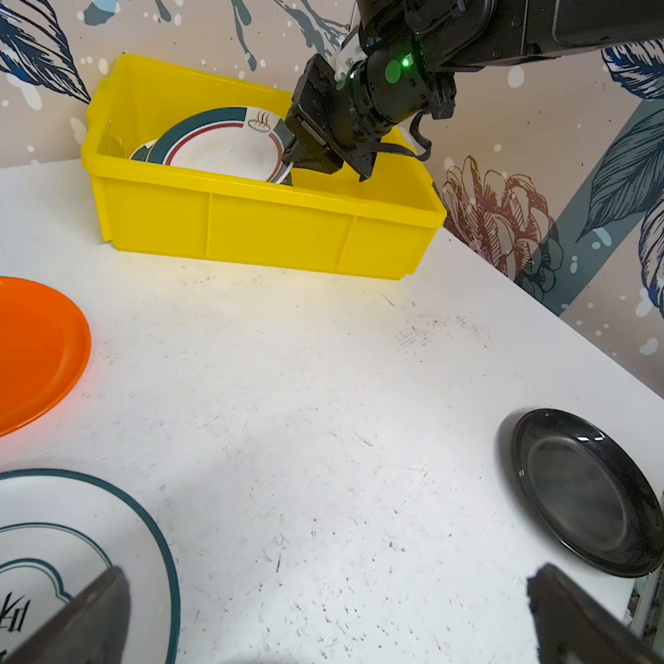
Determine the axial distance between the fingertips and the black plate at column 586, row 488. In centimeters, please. about 23.1 centimeters
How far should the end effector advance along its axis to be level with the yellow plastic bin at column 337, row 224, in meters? about 0.383 meters
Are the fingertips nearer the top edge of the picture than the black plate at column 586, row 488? no
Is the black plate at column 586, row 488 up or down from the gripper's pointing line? down
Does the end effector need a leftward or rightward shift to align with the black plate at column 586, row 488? right
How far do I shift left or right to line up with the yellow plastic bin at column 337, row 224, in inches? 0.4 inches right
